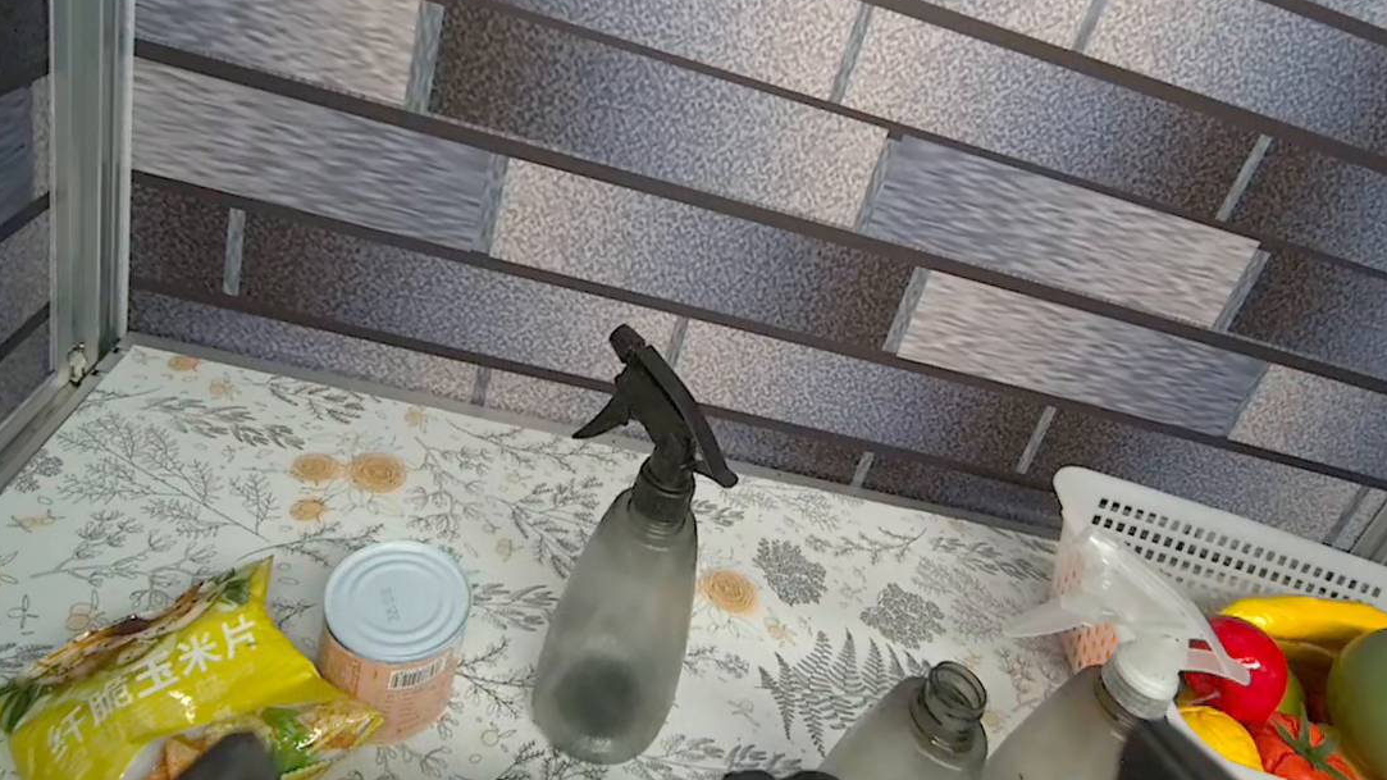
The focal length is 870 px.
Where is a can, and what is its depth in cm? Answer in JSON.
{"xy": [395, 602], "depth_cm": 44.7}
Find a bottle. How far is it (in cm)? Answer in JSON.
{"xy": [616, 634], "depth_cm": 44.1}
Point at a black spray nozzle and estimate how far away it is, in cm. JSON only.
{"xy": [651, 393], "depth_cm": 43.0}
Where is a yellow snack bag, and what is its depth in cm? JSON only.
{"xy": [113, 714], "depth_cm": 37.2}
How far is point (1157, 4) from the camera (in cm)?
65.2
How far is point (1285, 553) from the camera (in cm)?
70.2
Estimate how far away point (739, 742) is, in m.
0.512
